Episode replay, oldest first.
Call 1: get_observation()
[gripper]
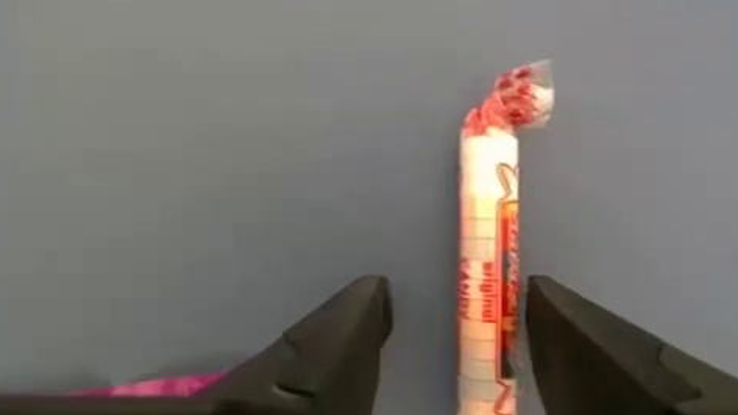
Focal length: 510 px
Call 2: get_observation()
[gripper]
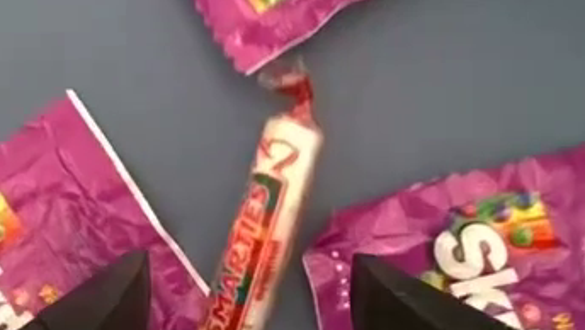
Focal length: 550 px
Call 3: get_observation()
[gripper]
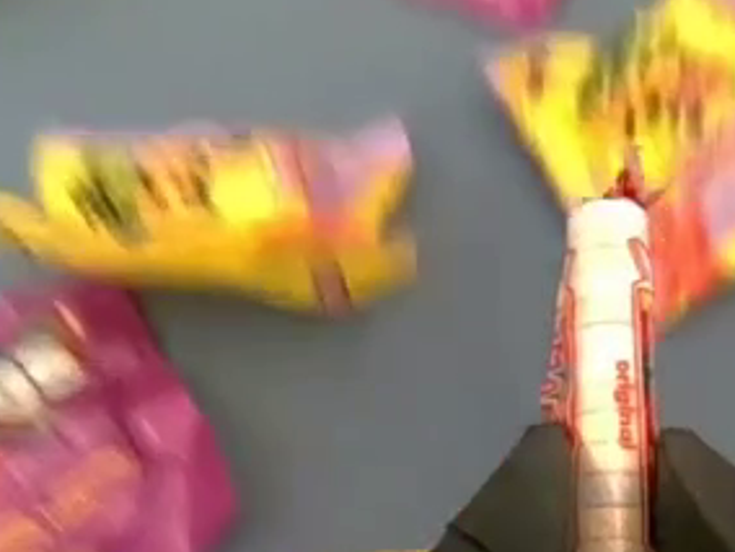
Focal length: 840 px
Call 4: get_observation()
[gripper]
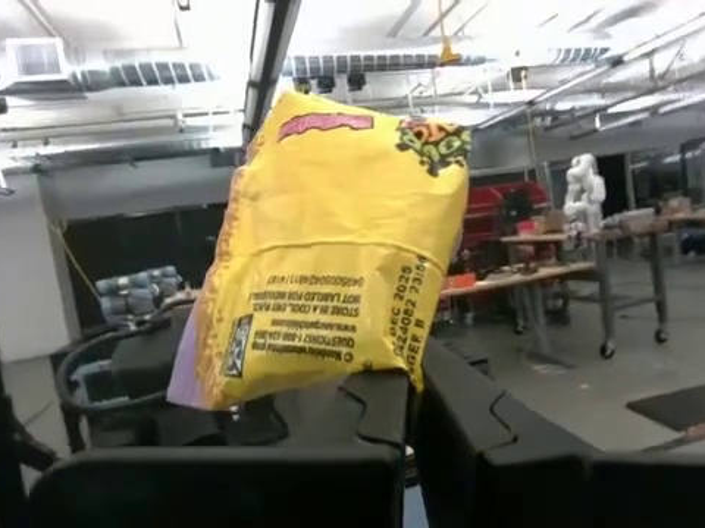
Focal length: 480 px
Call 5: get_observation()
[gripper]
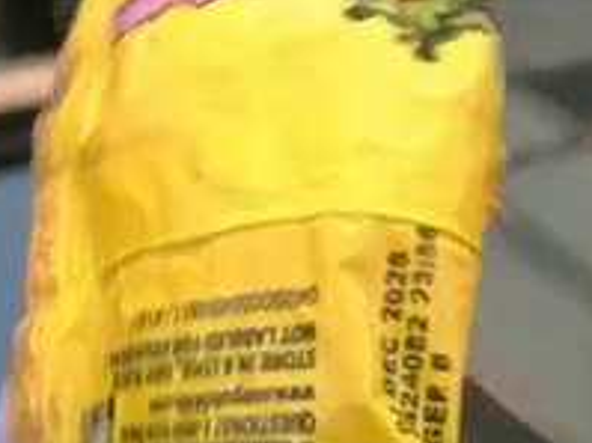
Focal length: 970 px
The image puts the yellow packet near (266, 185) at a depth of 94 millimeters.
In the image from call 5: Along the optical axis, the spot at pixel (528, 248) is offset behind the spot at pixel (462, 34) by 2063 millimeters.
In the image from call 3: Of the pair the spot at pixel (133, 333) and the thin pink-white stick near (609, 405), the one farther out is the spot at pixel (133, 333).
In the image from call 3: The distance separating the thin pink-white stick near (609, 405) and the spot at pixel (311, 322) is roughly 87 millimeters.
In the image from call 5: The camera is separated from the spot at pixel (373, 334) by 87 millimeters.
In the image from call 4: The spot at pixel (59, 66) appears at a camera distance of 3438 millimeters.
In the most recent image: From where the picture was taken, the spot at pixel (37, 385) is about 103 millimeters away.
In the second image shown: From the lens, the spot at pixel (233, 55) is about 118 millimeters away.
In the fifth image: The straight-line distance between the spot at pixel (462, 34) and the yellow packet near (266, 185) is 26 millimeters.
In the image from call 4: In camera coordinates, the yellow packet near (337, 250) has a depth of 92 millimeters.
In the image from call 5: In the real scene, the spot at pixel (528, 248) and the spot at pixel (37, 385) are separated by 2133 millimeters, point to point.
